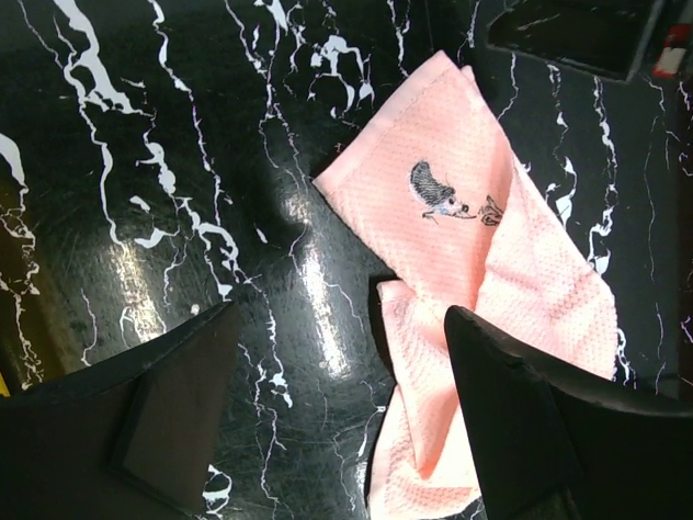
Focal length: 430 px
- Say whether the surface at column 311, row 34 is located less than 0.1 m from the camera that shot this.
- no
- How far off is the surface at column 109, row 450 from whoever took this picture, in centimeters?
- About 6.9 cm from the camera.
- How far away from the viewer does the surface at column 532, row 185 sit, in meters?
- That's 0.299 m.
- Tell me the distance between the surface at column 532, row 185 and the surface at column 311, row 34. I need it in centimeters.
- Somewhere around 17.8 cm.
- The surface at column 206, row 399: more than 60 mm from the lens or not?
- yes
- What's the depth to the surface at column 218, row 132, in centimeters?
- Somewhere near 24.1 cm.
